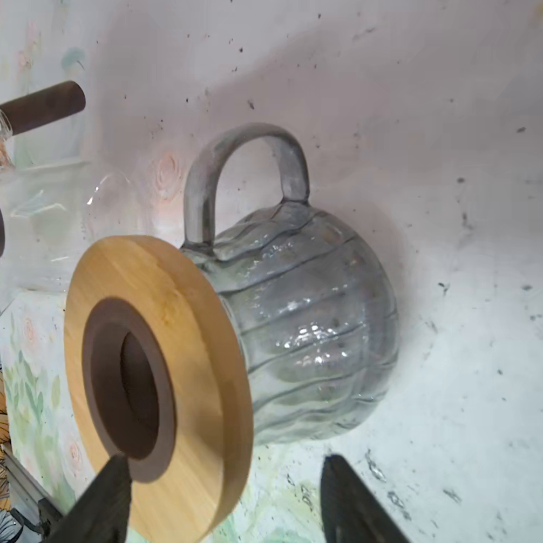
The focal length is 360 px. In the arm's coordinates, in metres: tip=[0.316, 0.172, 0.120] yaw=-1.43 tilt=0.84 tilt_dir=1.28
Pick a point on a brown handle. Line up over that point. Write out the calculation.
Brown handle: pixel (44, 104)
Going straight down, the gripper lands at: (221, 476)
Error right in the picture ≈ -0.228 m
Error up in the picture ≈ 0.133 m
Picture right, in the arm's axes = (cos(yaw), sin(yaw)) = (cos(-1.43), sin(-1.43)) = (0.140, -0.990)
Picture up, in the arm's axes = (-sin(yaw), cos(yaw)) = (0.990, 0.140)
Move = error right * picture right + error up * picture up = -0.228 * (0.140, -0.990) + 0.133 * (0.990, 0.140) = (0.100, 0.244) m
Goal = tip + move = (0.316, 0.172) + (0.100, 0.244) = (0.416, 0.416) m
Distance to move = sqrt(0.100^2 + 0.244^2) = 0.264 m
Lined up before the move (within 0.02 m)? 0.264 >= 0.02, so no
